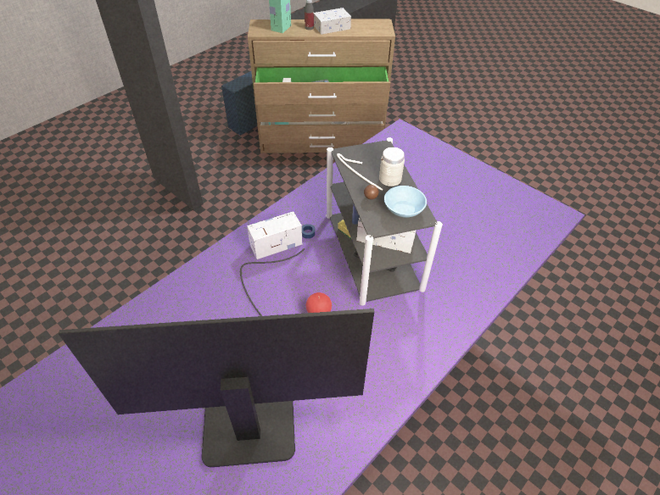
- d(the box at pixel (x=275, y=235), the bowl at pixel (x=405, y=201)) (cm): 42
- depth of the bowl at pixel (x=405, y=201) (cm): 137
- the jar at pixel (x=392, y=166) depth (from camera) (cm): 135
- depth order the spot at (x=338, y=116) vs the box at pixel (x=275, y=235) - farther: spot at (x=338, y=116)
- the spot at (x=402, y=440) z-depth (cm): 197
- d(the spot at (x=402, y=440), the jar at pixel (x=392, y=166)) (cm): 115
- farther-by the spot at (x=343, y=131) vs the spot at (x=291, y=315) (cm): 199
- range to the spot at (x=101, y=353) (cm): 92
